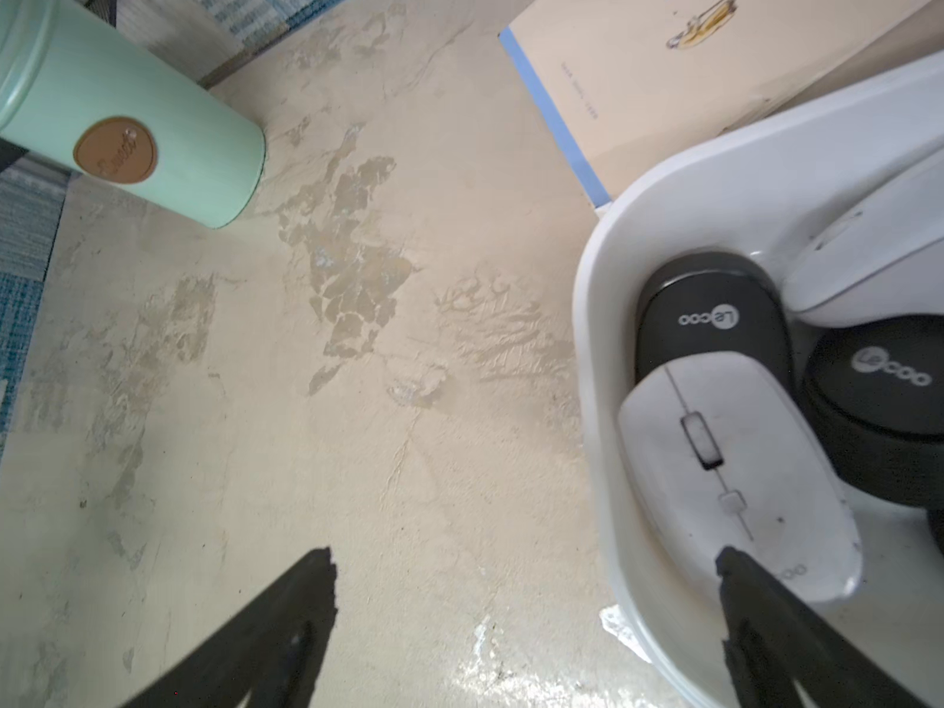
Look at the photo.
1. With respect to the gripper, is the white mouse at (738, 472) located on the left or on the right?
Right.
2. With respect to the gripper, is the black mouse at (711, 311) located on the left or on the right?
Right.
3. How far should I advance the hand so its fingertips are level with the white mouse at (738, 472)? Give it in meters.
Approximately 0.035 meters.
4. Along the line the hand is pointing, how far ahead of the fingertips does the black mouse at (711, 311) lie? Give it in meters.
Approximately 0.085 meters.
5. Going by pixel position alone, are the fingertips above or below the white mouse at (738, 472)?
Below.
